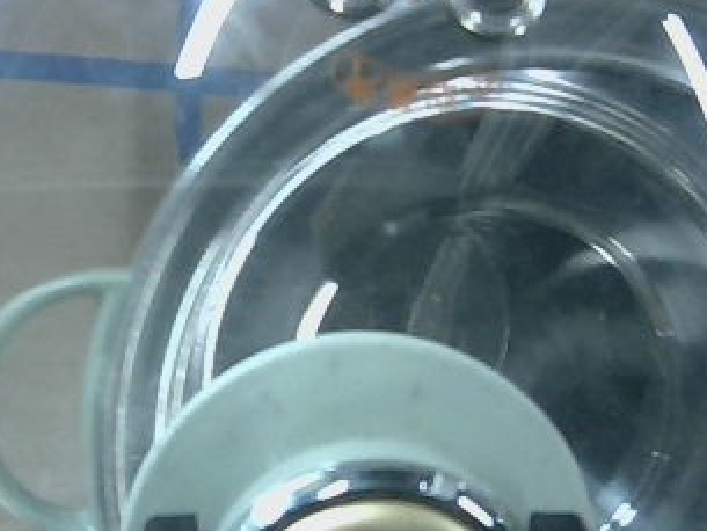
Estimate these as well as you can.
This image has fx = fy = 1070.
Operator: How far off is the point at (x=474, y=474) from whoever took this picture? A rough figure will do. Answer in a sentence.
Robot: Seen from the camera, the point at (x=474, y=474) lies at a depth of 15 centimetres.
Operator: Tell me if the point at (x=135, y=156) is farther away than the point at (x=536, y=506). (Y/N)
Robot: Y
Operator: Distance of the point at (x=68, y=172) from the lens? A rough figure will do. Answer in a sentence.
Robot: The point at (x=68, y=172) appears at a camera distance of 40 centimetres.
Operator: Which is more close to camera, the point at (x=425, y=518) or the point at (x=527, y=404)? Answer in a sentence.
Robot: Looking at the point at (x=425, y=518) and the point at (x=527, y=404), what sits nearer the lens is the point at (x=425, y=518).
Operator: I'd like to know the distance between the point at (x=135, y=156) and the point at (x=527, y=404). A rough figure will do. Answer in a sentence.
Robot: The distance from the point at (x=135, y=156) to the point at (x=527, y=404) is 28 centimetres.
